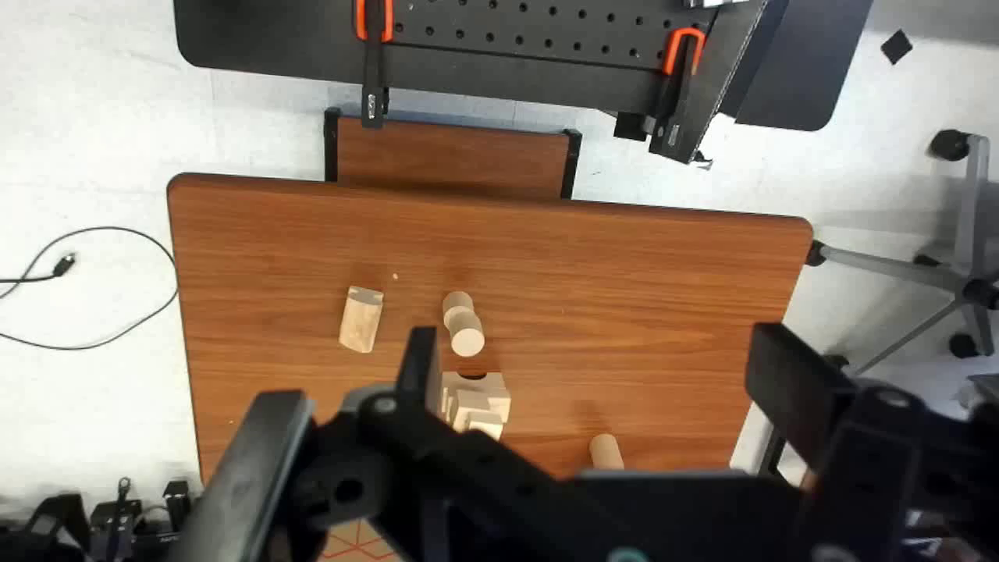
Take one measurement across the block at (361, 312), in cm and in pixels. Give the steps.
True size ≈ 5.8 cm
Edges: (353, 350), (367, 289)
Size in pixels = sqrt((367 - 353)^2 + (350 - 289)^2) = 63 px
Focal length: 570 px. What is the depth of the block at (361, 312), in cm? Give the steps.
Depth = focal length * true size / size in pixels = 570 * 5.8 / 63 = 52.5 cm
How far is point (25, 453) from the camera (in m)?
1.465
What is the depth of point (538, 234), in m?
0.530
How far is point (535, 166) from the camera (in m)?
1.007
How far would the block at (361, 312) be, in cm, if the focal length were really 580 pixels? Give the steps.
Depth = focal length * true size / size in pixels = 580 * 5.8 / 63 = 53.4 cm
